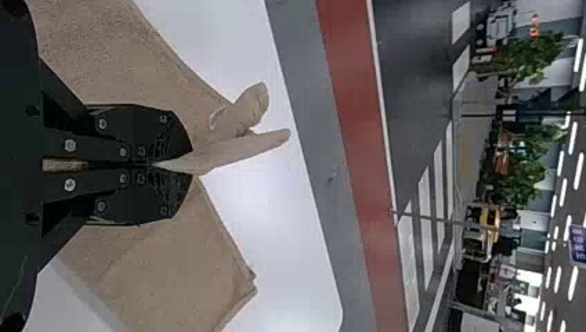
distance camera to the surface at <71, 79>: 28 cm
range the surface at <418, 143> to the surface at <372, 300>: 213 cm
3D distance between the surface at <358, 202> and the surface at <358, 257>: 57 cm
closer to viewer the surface at <418, 143> vs the surface at <358, 202>: the surface at <358, 202>
